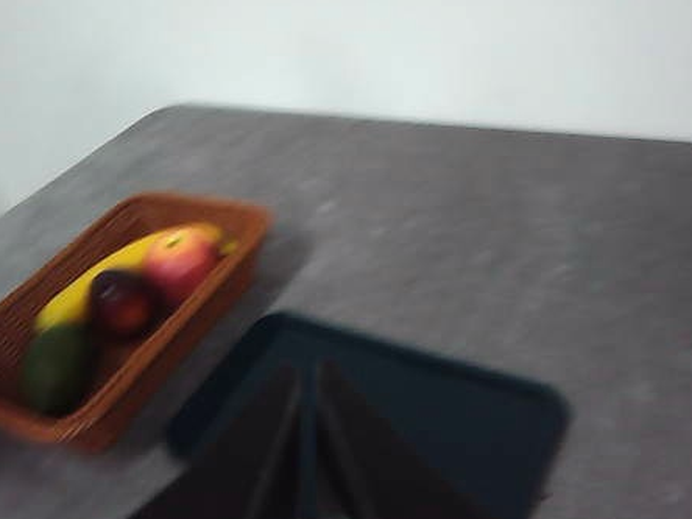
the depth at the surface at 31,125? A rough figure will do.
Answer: 123 centimetres
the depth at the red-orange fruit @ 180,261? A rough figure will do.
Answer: 61 centimetres
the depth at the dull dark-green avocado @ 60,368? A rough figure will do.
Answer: 55 centimetres
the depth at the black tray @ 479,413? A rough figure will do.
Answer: 51 centimetres
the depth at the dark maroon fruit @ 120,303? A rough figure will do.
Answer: 60 centimetres
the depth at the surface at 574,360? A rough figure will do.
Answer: 53 centimetres
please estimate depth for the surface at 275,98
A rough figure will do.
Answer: 96 centimetres
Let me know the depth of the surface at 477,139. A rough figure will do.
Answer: 81 centimetres
